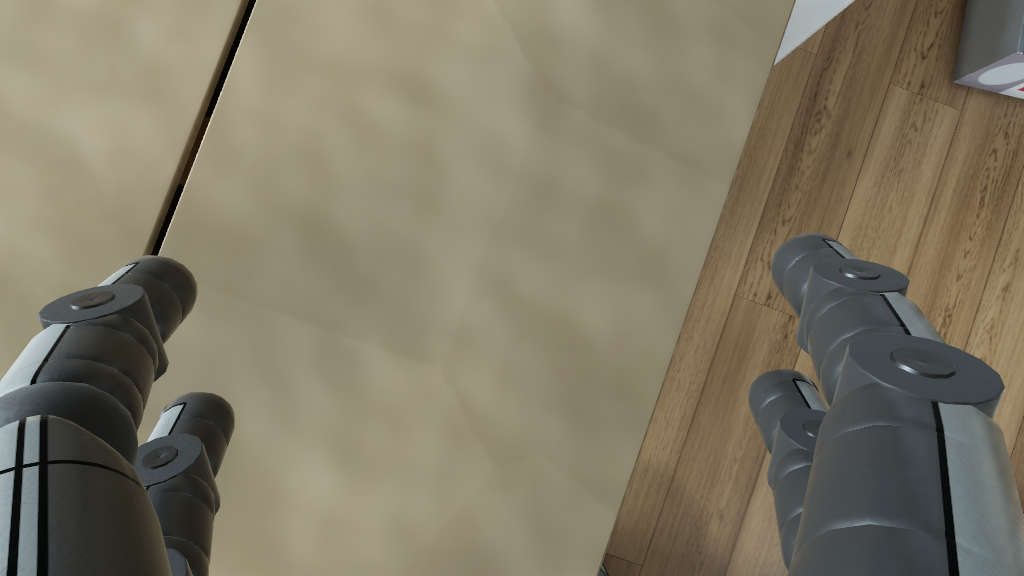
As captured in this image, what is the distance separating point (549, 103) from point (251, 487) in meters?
0.21

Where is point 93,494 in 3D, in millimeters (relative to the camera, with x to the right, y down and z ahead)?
(-43, 21, 57)

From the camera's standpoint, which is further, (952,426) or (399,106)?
(399,106)

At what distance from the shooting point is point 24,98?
0.765 ft

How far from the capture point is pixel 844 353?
8.4cm

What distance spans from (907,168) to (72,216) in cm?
161.1

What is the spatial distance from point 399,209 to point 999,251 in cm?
166.0

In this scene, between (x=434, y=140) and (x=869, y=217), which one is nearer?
(x=434, y=140)

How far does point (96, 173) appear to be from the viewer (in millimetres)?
234

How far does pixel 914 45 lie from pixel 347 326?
1.64 metres

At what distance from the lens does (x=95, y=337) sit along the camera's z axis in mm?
87

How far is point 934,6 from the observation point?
135.1 centimetres

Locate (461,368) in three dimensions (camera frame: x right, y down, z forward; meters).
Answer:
(-0.022, 0.035, 0.241)

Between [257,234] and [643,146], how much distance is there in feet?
0.57

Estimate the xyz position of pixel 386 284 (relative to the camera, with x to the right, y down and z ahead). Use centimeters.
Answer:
(-5.4, -0.2, 24.0)

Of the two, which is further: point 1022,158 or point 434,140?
point 1022,158

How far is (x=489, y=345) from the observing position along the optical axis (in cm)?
24.1

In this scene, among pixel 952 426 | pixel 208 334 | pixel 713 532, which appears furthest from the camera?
pixel 713 532

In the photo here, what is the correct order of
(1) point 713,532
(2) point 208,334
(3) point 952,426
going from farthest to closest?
(1) point 713,532, (2) point 208,334, (3) point 952,426

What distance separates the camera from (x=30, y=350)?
85 millimetres

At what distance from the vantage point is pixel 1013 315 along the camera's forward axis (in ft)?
4.41

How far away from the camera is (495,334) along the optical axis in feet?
0.79

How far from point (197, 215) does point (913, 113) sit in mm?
1616
